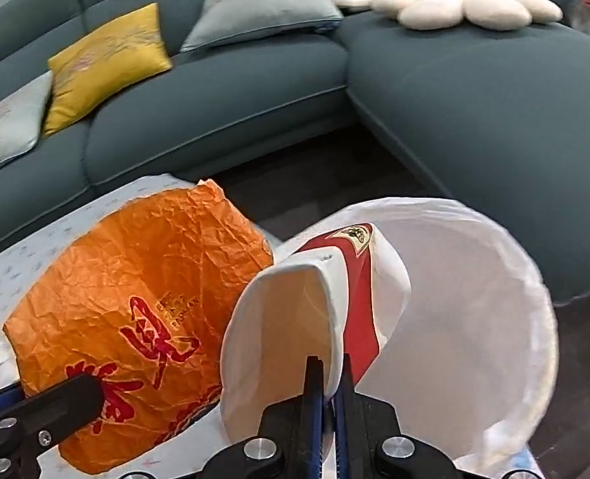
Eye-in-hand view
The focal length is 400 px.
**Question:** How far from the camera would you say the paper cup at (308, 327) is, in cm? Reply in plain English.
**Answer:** Measured from the camera, the paper cup at (308, 327) is 10.8 cm away.

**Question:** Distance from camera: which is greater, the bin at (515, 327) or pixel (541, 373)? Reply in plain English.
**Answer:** Between the bin at (515, 327) and pixel (541, 373), the one lying at greater depth is the bin at (515, 327).

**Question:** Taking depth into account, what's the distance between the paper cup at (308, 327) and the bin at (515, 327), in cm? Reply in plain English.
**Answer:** The distance from the paper cup at (308, 327) to the bin at (515, 327) is 26.2 cm.

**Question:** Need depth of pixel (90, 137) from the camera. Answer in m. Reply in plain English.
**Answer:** Looking through the camera, pixel (90, 137) is about 0.925 m away.

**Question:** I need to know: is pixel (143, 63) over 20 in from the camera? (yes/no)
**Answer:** Yes.

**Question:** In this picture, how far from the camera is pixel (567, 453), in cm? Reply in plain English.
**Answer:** The estimated depth of pixel (567, 453) from the camera is 51.4 cm.

